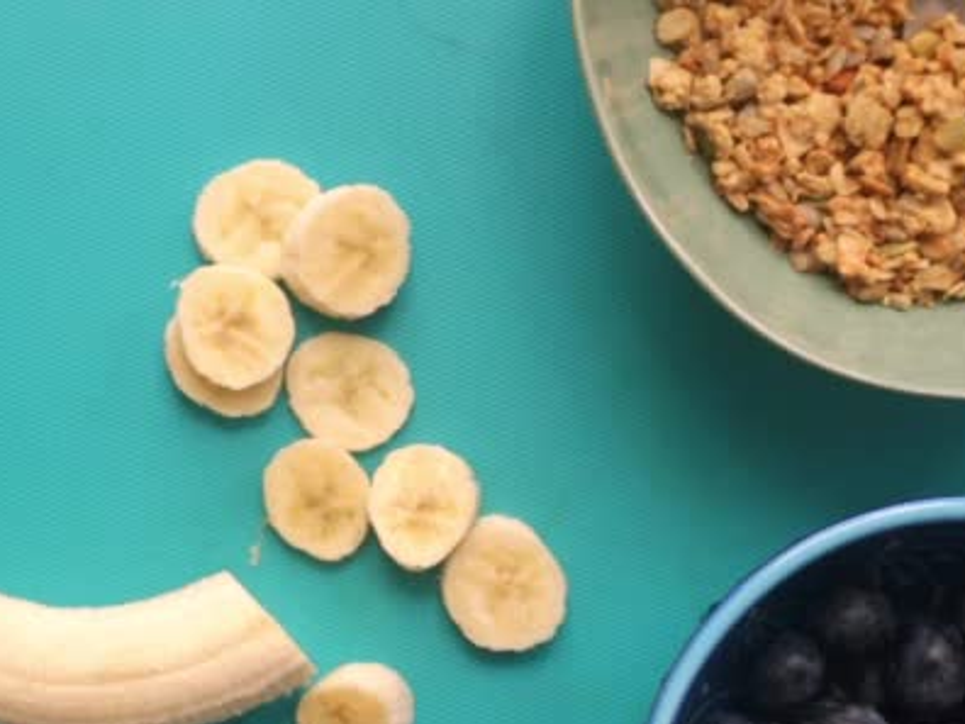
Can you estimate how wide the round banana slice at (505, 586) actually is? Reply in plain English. 2.9 cm, roughly.
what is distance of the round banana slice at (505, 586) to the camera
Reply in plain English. 58.8 cm, roughly.
